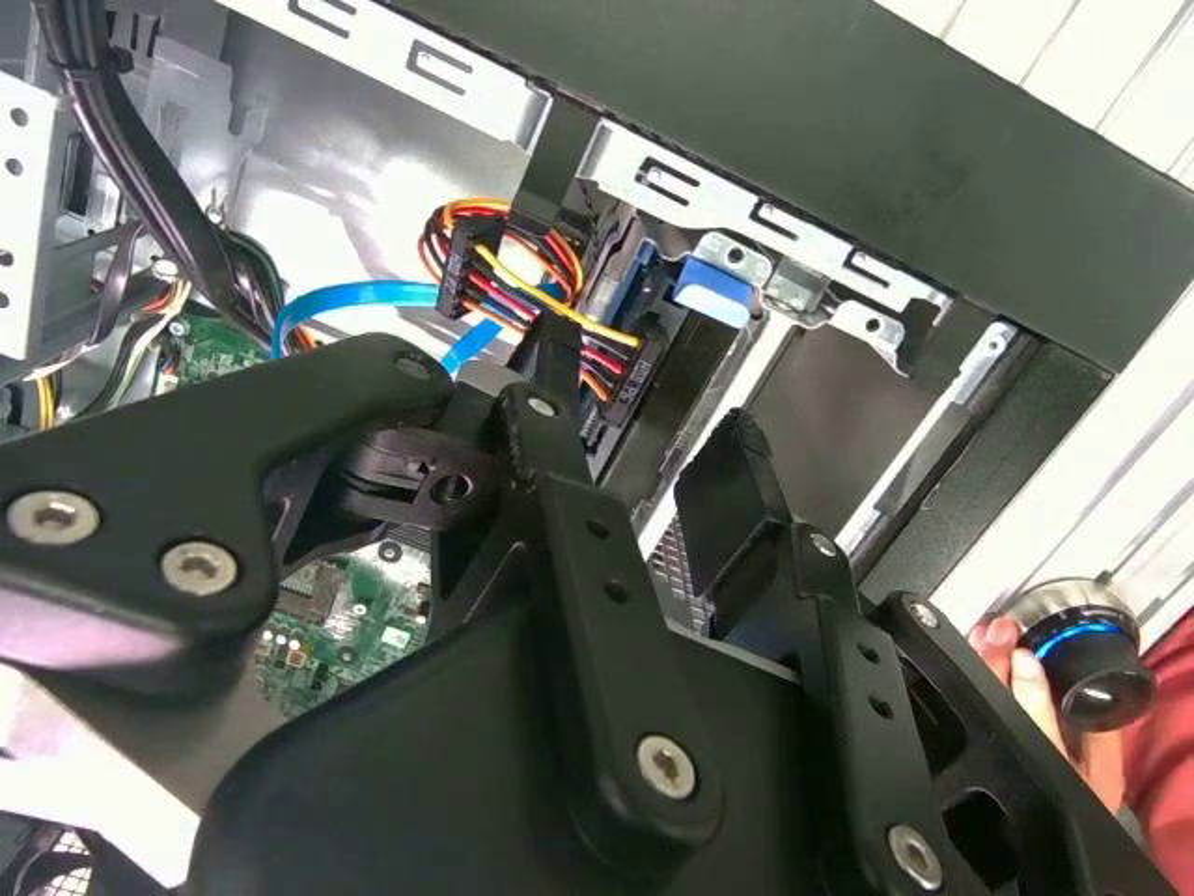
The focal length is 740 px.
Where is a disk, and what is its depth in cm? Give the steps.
Position in the image: (713, 280)
Edges: (678, 277), (752, 308)
Size in the image = √((752 - 678)² + (308 - 277)²) = 80 px
Physical size ≈ 1.7 cm
Distance = focal length · physical size / size in the image = 740 · 1.7 / 80 = 15.7 cm
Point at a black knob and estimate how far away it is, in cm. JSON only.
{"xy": [1086, 661], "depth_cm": 37.1}
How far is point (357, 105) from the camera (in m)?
0.291
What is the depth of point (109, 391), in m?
0.326
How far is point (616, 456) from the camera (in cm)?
18.8
